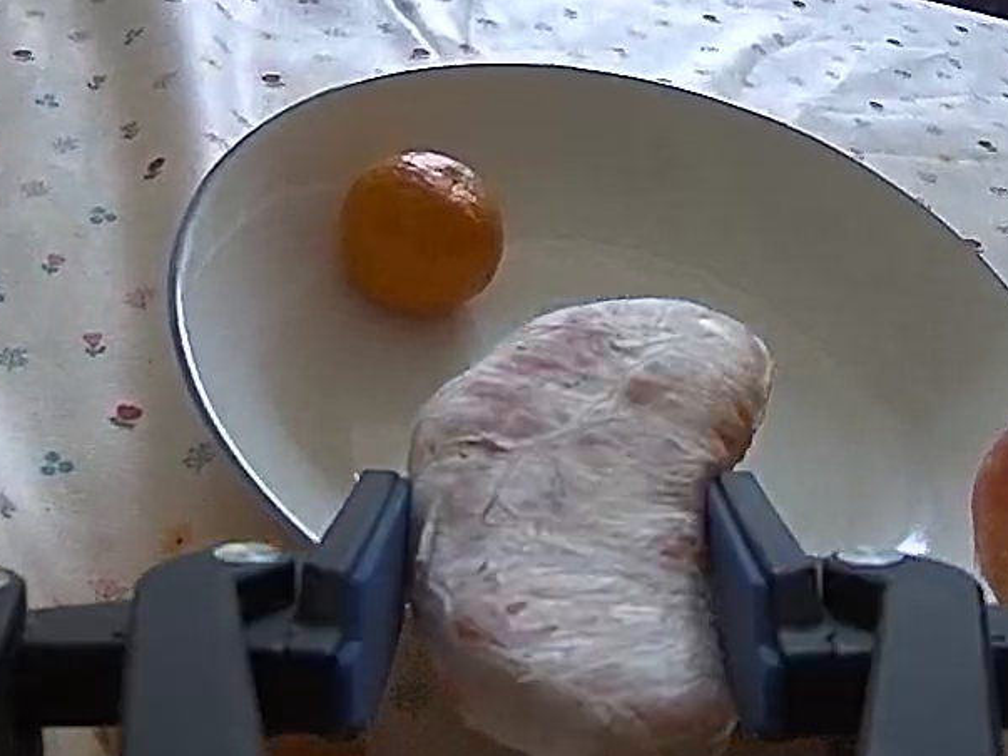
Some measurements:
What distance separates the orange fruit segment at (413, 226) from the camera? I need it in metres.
Roughly 0.291 metres
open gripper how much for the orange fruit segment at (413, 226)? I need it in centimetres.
Roughly 3.9 centimetres
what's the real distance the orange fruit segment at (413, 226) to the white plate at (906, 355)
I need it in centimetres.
Roughly 13.3 centimetres
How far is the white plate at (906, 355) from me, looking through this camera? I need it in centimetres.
Roughly 31.9 centimetres
